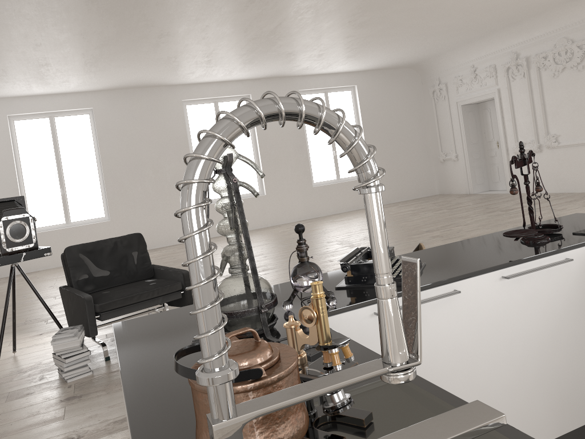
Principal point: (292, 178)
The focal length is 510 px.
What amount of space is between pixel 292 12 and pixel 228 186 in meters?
6.85

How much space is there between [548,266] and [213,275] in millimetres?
2101

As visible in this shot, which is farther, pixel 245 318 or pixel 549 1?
pixel 549 1

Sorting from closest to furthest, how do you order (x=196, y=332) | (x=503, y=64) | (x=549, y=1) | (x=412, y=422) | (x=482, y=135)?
1. (x=412, y=422)
2. (x=196, y=332)
3. (x=549, y=1)
4. (x=503, y=64)
5. (x=482, y=135)

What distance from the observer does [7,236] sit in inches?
173

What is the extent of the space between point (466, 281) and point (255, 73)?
1083 cm

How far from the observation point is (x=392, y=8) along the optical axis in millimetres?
8490

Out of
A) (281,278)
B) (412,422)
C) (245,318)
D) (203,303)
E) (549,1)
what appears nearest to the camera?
(203,303)

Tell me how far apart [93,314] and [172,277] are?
88cm

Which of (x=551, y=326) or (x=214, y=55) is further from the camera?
(x=214, y=55)

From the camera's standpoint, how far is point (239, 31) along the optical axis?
27.9ft

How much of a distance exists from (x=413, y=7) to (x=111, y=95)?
7087 millimetres

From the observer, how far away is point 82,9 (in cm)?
649

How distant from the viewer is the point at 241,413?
1.25ft

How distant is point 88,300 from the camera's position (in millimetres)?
4242

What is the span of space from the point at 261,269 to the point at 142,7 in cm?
399

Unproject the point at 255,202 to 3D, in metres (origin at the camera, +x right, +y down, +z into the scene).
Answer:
(-0.95, 0.59, 12.95)

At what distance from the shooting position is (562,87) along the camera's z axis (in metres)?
10.7

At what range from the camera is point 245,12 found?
757cm

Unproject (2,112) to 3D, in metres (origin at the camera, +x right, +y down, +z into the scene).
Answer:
(-6.26, -1.44, 10.90)

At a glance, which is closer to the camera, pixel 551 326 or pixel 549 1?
pixel 551 326

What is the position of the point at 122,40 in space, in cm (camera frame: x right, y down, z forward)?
(-271, -221, 805)

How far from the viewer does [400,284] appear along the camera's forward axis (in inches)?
77.4
